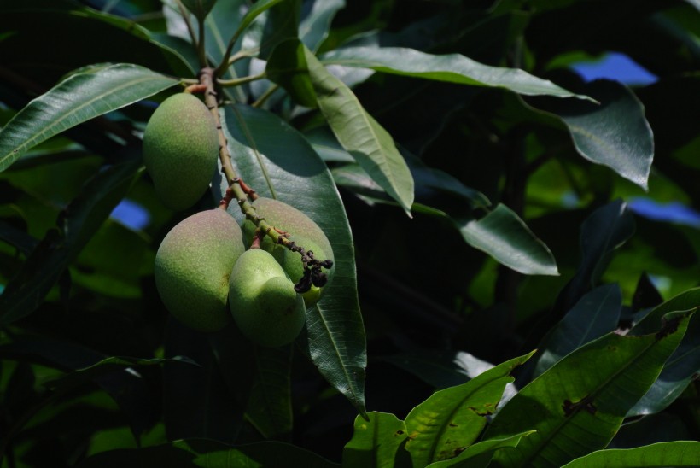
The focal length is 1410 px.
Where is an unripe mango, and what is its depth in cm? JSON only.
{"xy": [199, 268], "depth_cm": 92.8}
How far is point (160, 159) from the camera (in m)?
1.003
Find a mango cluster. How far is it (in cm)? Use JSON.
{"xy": [220, 243], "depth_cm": 94.5}
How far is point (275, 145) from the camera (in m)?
1.174
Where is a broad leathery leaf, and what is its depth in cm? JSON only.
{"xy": [321, 205], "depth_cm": 110.9}
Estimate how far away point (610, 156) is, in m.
1.312
